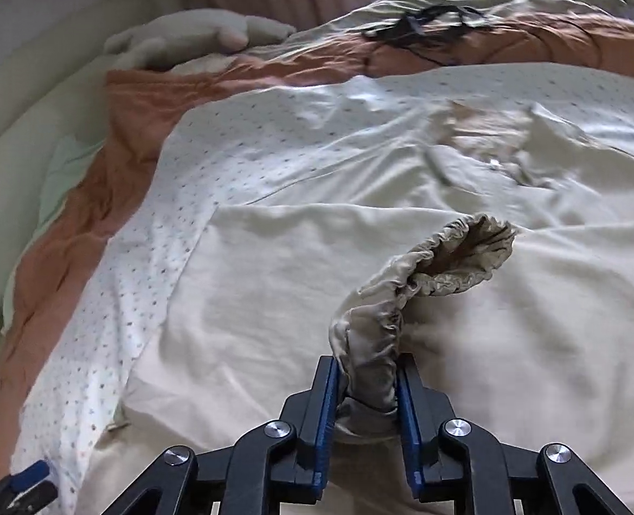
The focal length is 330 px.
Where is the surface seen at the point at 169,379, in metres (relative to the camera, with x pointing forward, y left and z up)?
(0.272, 0.138, -0.107)

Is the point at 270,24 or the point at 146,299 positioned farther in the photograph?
the point at 270,24

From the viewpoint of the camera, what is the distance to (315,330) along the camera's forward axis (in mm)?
262

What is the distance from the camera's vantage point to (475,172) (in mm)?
304

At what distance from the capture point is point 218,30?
795 millimetres

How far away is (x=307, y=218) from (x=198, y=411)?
0.695 ft

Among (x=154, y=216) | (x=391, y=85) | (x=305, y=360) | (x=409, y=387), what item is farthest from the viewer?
(x=154, y=216)

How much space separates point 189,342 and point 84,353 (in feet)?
0.777

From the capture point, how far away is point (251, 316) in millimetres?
295

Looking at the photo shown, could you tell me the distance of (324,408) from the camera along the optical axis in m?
0.090

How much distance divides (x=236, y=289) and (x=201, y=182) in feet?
0.957

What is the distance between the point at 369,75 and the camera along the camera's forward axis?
50.1 centimetres

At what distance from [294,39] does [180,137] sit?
1.836 ft

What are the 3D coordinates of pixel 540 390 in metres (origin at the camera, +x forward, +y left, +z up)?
(0.161, -0.136, -0.081)

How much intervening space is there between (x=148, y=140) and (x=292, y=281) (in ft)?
1.920

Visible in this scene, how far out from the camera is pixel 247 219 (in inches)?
15.29

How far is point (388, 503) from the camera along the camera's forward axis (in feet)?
0.505

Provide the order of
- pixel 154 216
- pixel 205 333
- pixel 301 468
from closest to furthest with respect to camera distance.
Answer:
pixel 301 468, pixel 205 333, pixel 154 216

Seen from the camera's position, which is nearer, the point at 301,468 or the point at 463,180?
the point at 301,468

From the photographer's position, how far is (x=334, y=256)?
303 mm

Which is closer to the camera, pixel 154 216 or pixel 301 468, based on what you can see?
pixel 301 468

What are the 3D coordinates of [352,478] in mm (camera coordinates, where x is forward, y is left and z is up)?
(173, -18, -135)

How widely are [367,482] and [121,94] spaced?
914 millimetres
